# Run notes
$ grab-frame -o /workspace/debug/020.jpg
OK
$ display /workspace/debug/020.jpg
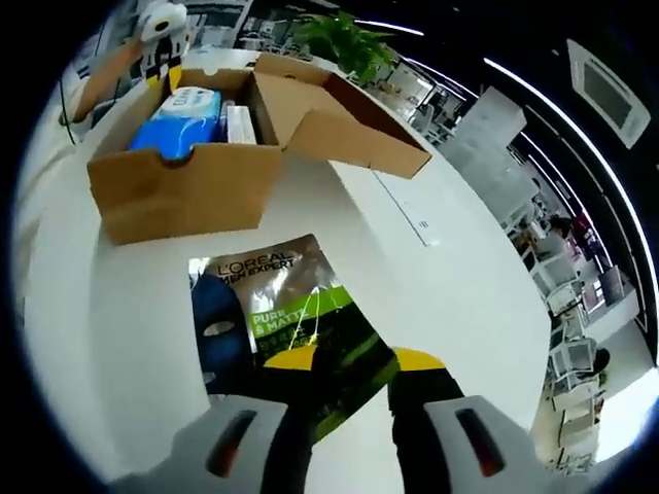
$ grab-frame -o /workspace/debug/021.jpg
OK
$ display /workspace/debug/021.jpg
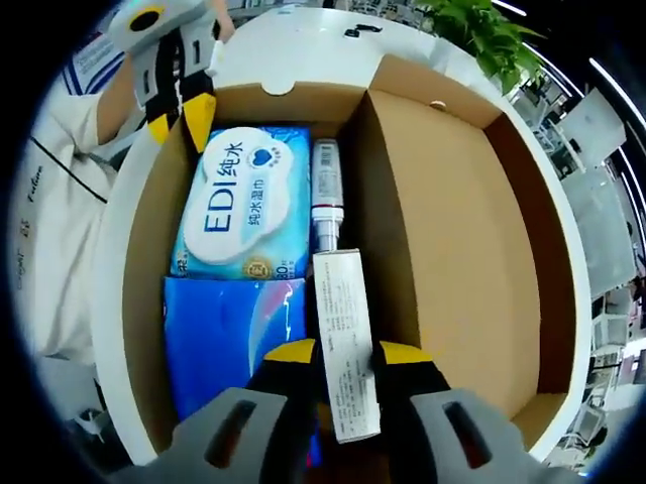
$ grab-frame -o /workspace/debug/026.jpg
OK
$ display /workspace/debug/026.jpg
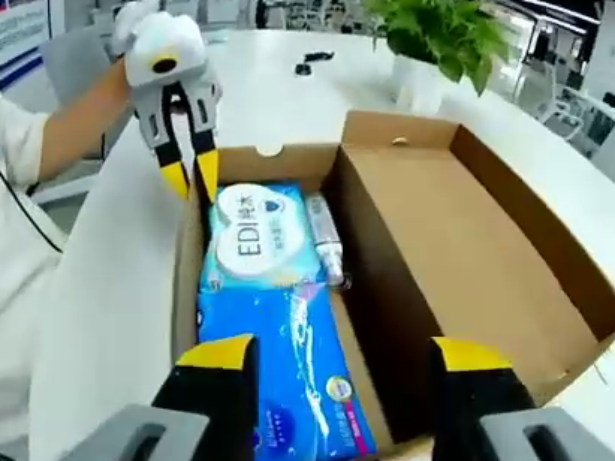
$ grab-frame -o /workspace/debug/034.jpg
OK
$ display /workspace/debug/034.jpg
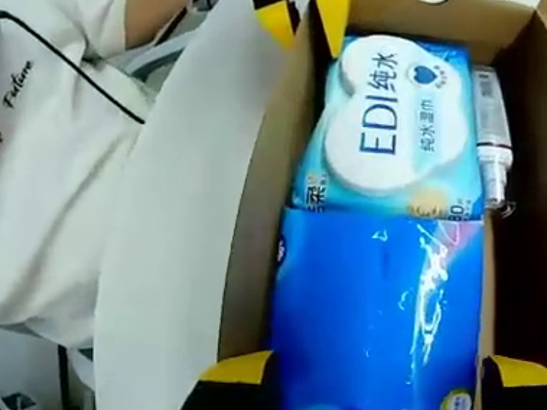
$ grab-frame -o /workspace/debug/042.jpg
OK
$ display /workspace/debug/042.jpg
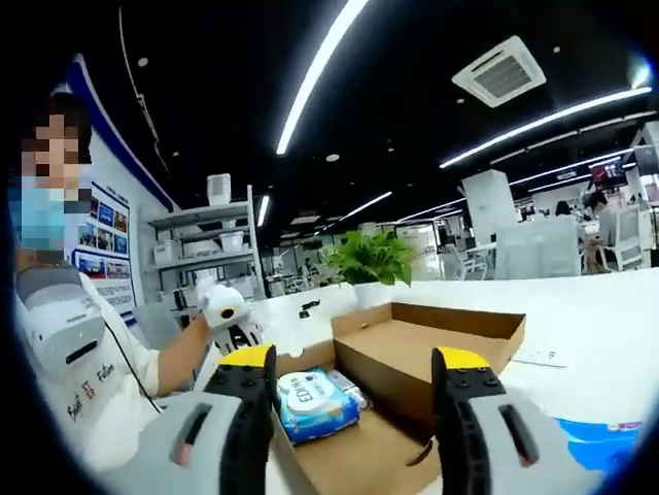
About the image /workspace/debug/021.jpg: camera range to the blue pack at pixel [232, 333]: 0.101 m
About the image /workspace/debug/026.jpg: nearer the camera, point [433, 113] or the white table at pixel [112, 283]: the white table at pixel [112, 283]
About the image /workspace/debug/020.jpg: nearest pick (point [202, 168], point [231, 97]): point [202, 168]
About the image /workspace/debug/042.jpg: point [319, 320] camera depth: 0.853 m
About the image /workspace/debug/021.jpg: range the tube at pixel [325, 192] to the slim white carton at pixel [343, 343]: 0.117 m
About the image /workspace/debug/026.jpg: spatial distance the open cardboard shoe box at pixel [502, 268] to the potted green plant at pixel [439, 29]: 0.555 m
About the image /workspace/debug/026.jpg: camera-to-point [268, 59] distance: 0.949 m
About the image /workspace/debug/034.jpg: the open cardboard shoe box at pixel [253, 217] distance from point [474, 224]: 0.099 m
